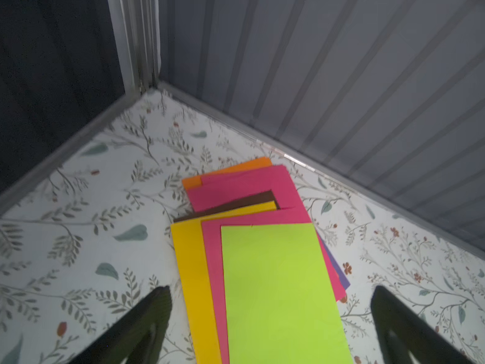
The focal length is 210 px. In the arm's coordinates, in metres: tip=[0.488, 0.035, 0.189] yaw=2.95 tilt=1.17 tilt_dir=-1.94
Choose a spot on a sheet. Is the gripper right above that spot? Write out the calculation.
Sheet: at (282, 312)
Where the gripper would land: (208, 329)
Gap right in the image ≈ 0.085 m
Gap up in the image ≈ 0.018 m
Image right, in the arm's axes = (cos(yaw), sin(yaw)) = (cos(2.95), sin(2.95)) = (-0.982, 0.190)
Image up, in the arm's axes = (-sin(yaw), cos(yaw)) = (-0.190, -0.982)
Move = gap right × image right + gap up × image up = 0.085 × (-0.982, 0.190) + 0.018 × (-0.190, -0.982) = (-0.087, -0.002) m
Target = tip + move = (0.488, 0.035) + (-0.087, -0.002) = (0.401, 0.033) m
Length of the move = √((-0.087)² + (-0.002)²) = 0.087 m
Lined up (within 0.02 m)? 0.087 ≥ 0.02, so no
